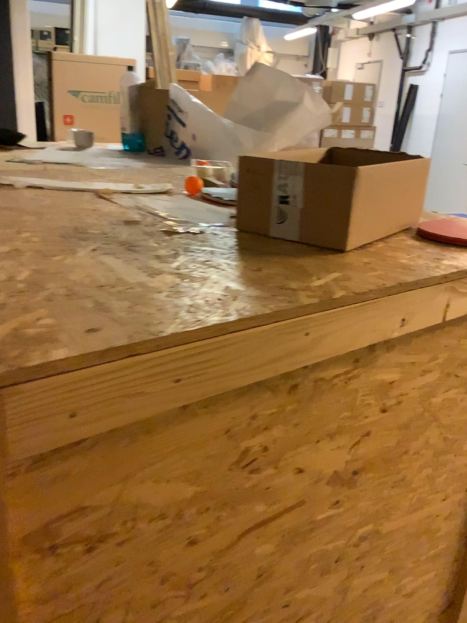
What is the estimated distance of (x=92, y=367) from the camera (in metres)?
0.45

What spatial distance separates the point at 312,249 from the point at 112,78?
379cm

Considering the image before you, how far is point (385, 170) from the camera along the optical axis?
876 millimetres

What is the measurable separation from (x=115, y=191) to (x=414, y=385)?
717 mm

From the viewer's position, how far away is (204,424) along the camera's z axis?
1.91 feet

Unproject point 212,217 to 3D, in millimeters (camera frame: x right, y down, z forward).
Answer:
(-37, -165, 981)

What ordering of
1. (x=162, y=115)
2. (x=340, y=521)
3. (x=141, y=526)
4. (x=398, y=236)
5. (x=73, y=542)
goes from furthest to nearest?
(x=162, y=115) > (x=398, y=236) > (x=340, y=521) > (x=141, y=526) > (x=73, y=542)

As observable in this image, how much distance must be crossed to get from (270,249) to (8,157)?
1.19 meters

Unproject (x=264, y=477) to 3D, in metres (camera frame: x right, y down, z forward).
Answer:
(0.04, 0.20, 0.68)

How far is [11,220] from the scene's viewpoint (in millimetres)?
868

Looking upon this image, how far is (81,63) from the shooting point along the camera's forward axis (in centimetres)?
399

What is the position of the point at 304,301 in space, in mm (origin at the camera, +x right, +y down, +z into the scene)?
(77, -11, 605)

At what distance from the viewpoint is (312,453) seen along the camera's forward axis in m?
0.72

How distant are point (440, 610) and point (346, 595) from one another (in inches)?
17.0

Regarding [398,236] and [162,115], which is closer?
[398,236]

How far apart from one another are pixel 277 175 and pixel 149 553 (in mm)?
537

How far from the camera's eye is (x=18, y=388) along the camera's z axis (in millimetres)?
418

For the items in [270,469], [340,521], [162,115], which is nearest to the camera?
[270,469]

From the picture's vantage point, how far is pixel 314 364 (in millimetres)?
650

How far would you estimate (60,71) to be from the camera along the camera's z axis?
396cm

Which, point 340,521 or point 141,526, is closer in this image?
point 141,526

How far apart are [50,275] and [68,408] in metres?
0.22

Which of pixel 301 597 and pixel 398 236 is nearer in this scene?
pixel 301 597
